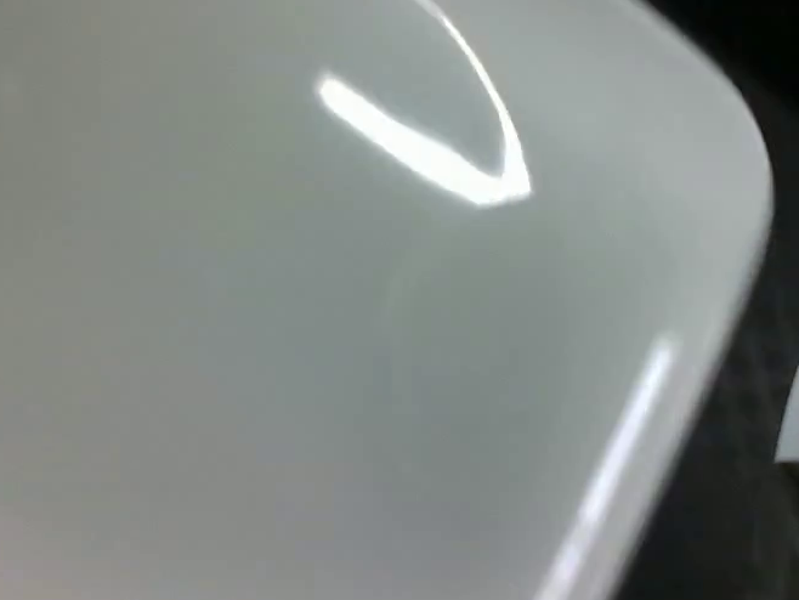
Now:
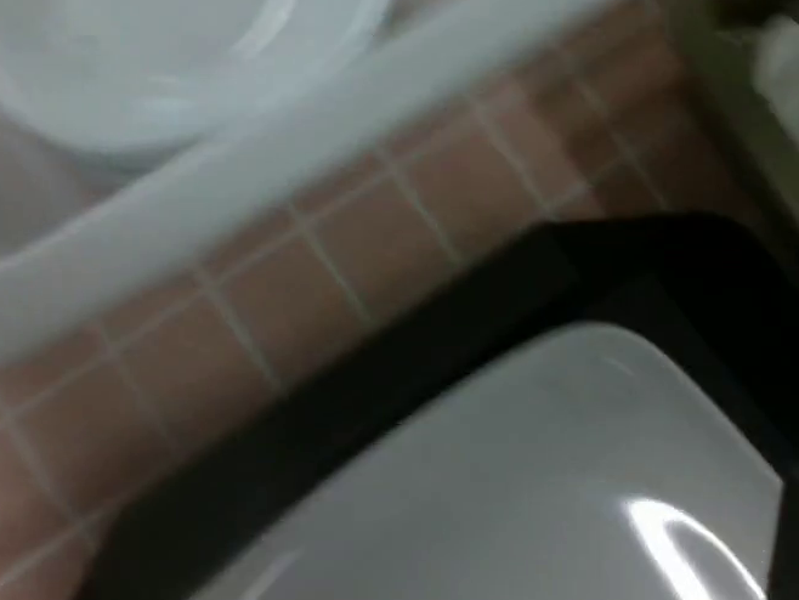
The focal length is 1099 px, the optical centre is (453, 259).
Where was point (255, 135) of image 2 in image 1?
out of view
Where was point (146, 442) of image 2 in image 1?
out of view
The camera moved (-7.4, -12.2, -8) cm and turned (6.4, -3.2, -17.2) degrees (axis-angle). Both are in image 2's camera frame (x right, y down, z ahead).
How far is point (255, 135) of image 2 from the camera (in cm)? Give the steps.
In image 1: out of view, so can't triangulate
Depth by eye ≈ 25.8 cm
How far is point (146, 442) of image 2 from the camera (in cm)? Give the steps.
In image 1: out of view, so can't triangulate
Depth by eye ≈ 37.4 cm
